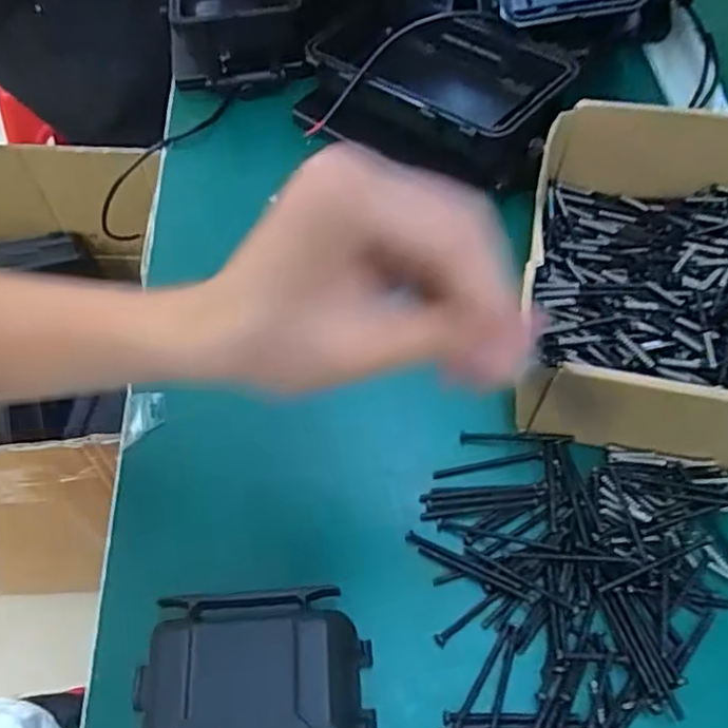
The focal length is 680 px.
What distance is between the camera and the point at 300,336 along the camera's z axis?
0.744ft

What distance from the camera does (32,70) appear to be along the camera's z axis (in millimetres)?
978

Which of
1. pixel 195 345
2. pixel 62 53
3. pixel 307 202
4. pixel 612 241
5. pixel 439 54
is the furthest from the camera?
pixel 62 53

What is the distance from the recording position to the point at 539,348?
36.4 centimetres

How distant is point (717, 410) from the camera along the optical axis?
330mm

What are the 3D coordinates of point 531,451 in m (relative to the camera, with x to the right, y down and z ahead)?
(0.093, 0.050, 0.381)

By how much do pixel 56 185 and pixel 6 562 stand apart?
0.501 m

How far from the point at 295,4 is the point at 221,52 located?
2.64 inches

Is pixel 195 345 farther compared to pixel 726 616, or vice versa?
pixel 726 616

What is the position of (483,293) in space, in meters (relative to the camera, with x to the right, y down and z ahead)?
(0.038, -0.022, 0.221)

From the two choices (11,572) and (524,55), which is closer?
(524,55)

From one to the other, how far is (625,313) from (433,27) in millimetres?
271

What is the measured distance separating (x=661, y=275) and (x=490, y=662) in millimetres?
255

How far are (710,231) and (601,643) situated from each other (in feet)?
0.880

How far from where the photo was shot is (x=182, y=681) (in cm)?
28.4

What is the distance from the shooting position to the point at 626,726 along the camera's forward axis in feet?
0.981

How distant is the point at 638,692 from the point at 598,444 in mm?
129

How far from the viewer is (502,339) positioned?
22.9 centimetres

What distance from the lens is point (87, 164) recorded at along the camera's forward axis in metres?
0.870

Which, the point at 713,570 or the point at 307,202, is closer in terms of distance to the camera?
the point at 307,202

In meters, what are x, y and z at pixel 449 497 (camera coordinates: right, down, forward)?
(0.046, 0.074, 0.366)

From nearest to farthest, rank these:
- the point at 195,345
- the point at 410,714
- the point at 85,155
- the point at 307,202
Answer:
1. the point at 307,202
2. the point at 195,345
3. the point at 410,714
4. the point at 85,155

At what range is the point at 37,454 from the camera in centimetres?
62.2
